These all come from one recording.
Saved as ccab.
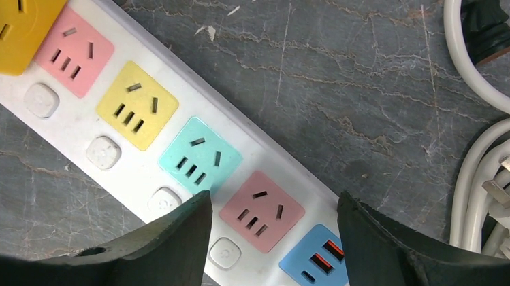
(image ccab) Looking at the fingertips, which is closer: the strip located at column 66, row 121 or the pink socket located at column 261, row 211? pink socket
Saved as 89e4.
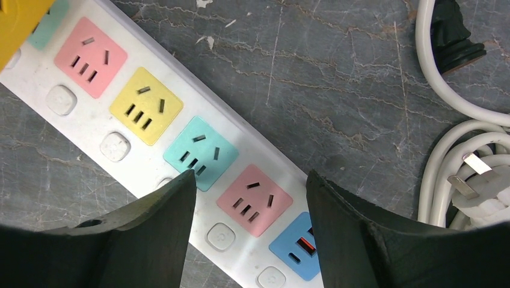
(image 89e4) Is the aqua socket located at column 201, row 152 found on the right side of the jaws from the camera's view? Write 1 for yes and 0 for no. 0
